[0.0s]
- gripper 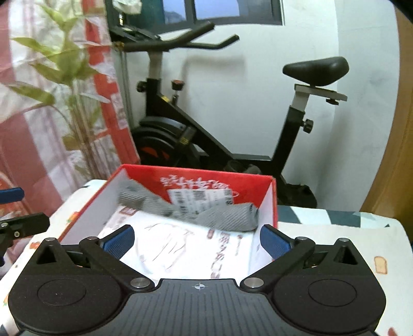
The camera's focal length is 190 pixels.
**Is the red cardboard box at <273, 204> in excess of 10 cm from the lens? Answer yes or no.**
yes

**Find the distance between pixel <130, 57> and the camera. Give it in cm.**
95.4 cm

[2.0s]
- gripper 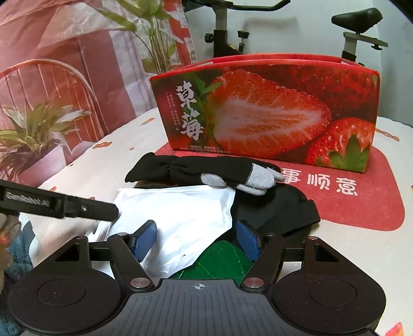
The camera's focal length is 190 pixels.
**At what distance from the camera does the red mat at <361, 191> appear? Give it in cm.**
16.1 cm

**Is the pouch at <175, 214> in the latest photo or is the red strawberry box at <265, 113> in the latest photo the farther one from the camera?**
the red strawberry box

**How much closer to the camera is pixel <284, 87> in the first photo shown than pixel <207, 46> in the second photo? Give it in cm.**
23.1 cm

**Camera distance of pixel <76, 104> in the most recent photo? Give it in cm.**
41.2 cm

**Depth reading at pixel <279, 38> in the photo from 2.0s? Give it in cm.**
77.9 cm

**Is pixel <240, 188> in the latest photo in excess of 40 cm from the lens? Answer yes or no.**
no

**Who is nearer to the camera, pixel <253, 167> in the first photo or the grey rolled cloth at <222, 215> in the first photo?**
the grey rolled cloth at <222, 215> in the first photo

